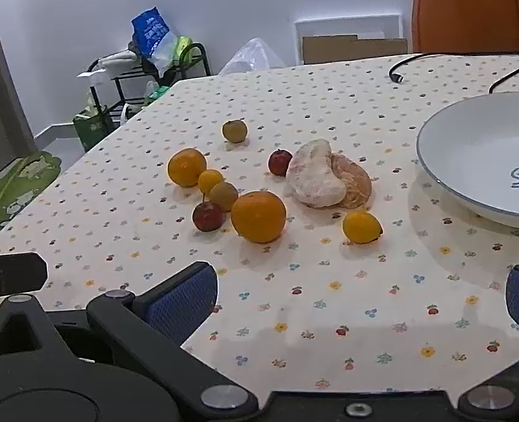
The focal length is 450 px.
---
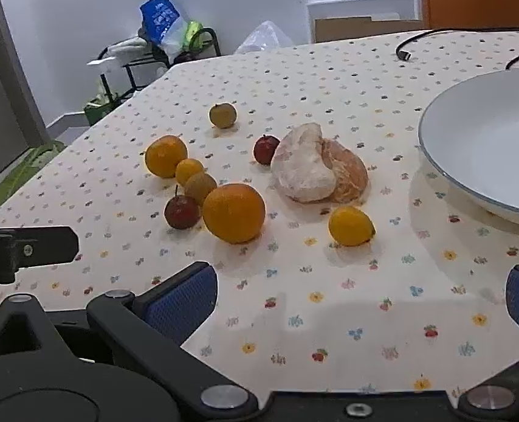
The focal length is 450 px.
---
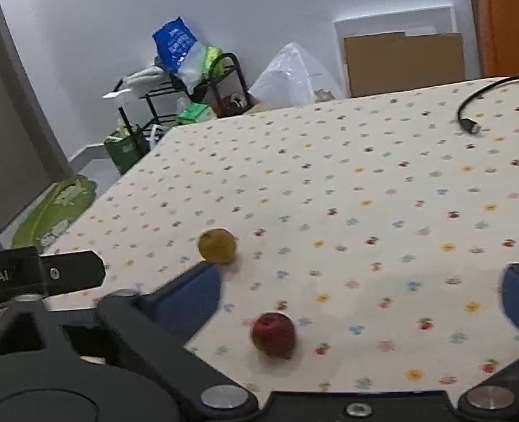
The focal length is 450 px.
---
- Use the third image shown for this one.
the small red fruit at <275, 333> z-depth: 23.9 centimeters
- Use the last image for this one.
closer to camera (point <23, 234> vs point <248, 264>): point <248, 264>
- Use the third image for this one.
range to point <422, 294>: 24.0 centimeters
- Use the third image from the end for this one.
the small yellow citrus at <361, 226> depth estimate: 31.8 centimeters
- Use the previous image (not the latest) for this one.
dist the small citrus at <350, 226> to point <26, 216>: 34.2 centimeters
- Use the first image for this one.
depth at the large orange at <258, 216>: 34.2 centimeters
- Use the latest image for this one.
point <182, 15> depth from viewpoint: 189.7 centimeters
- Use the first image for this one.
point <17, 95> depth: 259.0 centimeters
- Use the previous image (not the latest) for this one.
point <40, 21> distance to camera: 243.7 centimeters
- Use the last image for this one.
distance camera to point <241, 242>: 34.3 centimeters
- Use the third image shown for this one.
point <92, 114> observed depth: 258.1 centimeters
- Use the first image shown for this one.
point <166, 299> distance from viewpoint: 11.5 centimeters
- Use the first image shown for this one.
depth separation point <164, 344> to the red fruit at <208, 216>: 30.3 centimeters
